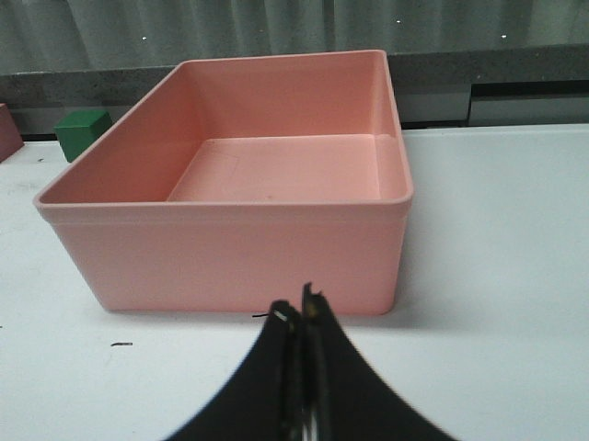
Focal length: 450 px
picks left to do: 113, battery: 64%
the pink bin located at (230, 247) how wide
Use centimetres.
23.8 centimetres.

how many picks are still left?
113 picks

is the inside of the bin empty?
yes, it looks empty

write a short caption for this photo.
a gripper faces an open pink container on a white tabletop.

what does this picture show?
an open pink bin sits on a white table, with dark gripper tips in front of it and a green block behind it at the left.

